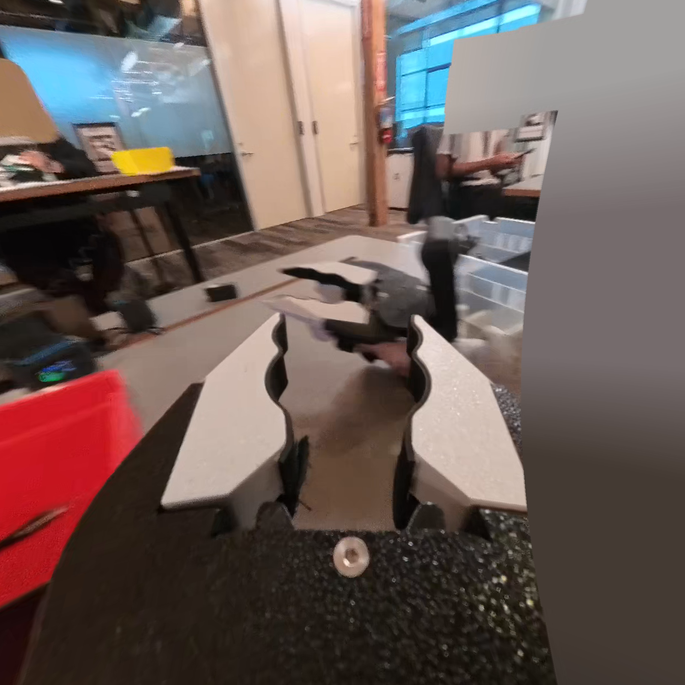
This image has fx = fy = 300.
From the lens, the small black block at pixel (220, 292) is about 60.0 cm away.
The range from the camera to the red bin at pixel (46, 454) is 24.2 cm.
Measured from the camera, the closer of the spot at pixel (167, 64) and the yellow bin at pixel (141, 160) is the yellow bin at pixel (141, 160).
Between the spot at pixel (259, 246) and the spot at pixel (322, 336), the more distant from the lens is the spot at pixel (259, 246).
